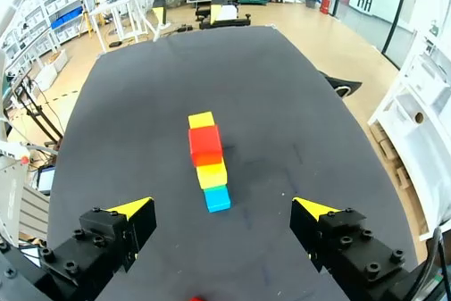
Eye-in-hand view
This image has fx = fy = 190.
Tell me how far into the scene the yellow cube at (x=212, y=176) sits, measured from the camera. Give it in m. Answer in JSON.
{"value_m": 0.20}
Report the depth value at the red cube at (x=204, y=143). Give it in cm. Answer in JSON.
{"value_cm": 18}
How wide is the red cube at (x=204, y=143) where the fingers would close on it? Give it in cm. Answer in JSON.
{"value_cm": 3}
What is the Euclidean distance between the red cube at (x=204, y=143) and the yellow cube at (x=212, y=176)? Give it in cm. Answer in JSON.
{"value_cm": 4}
